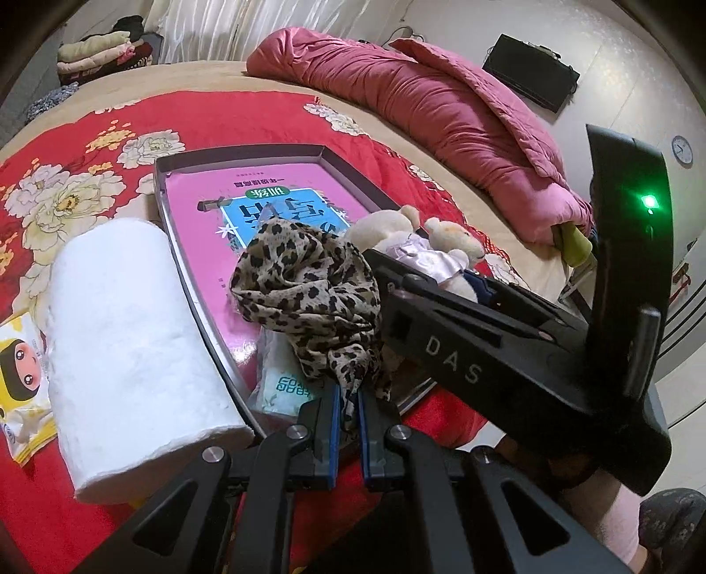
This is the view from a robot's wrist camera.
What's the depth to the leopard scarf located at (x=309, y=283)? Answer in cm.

The leopard scarf located at (x=309, y=283) appears at a camera distance of 10.2 cm.

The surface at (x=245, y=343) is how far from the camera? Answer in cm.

Seen from the camera, the surface at (x=245, y=343) lies at a depth of 16.0 cm.

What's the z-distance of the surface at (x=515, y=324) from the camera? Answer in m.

The depth of the surface at (x=515, y=324) is 0.092 m.

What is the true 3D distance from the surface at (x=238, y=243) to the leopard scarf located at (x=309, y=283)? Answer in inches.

The distance separating the surface at (x=238, y=243) and the leopard scarf located at (x=309, y=283) is roughly 5.2 in.

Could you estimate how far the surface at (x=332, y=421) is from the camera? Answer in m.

The camera sees the surface at (x=332, y=421) at a depth of 0.085 m.

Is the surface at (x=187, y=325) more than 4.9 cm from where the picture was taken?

yes

